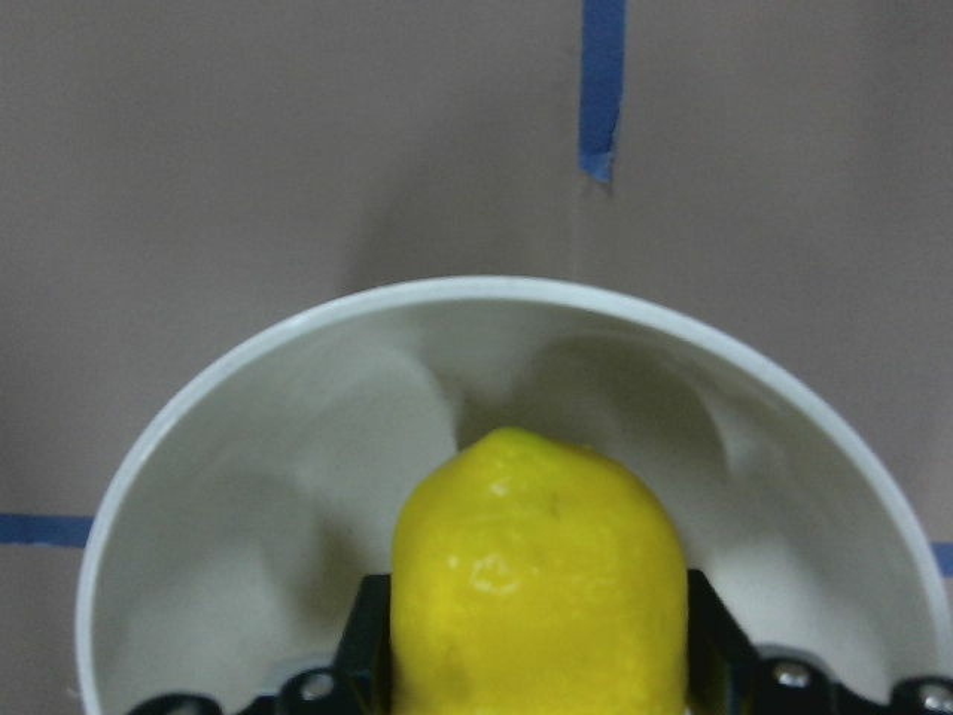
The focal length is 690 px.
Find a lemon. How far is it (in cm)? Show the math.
Position in the image: (541, 589)
Endpoints: (393, 571), (685, 571)
Span in pixels = 685 - 393 = 292 px
Actual span ~ 5.8 cm
Distance from the camera = focal length * actual span / span in pixels = 690 * 5.8 / 292 = 13.7 cm
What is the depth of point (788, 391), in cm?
16.4
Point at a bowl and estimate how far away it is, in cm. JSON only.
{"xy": [253, 502], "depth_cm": 15.9}
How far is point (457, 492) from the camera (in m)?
0.135
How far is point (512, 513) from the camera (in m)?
0.129
